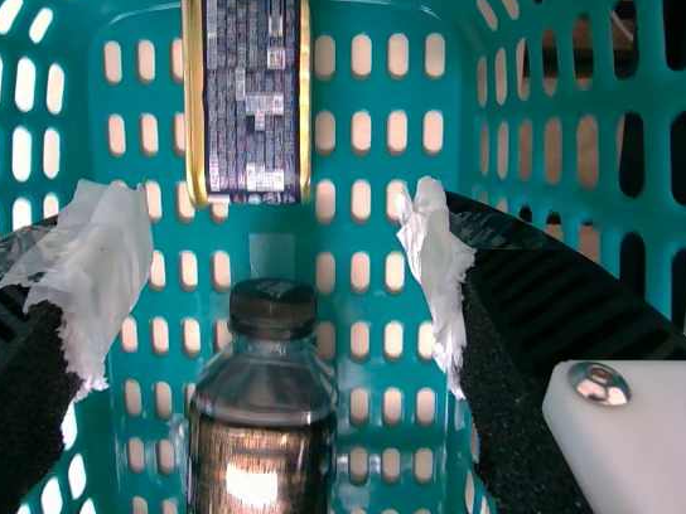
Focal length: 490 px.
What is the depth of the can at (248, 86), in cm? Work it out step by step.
Actual size ≈ 5.1 cm
Edge pixels: (184, 88), (309, 86)
Size in the image = √((309 - 184)² + (88 - 86)²) = 125 px
Distance = focal length × actual size / size in the image = 490 × 5.1 / 125 = 20.0 cm
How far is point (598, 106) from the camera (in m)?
0.142
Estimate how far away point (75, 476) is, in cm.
25.7
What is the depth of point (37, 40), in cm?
21.9
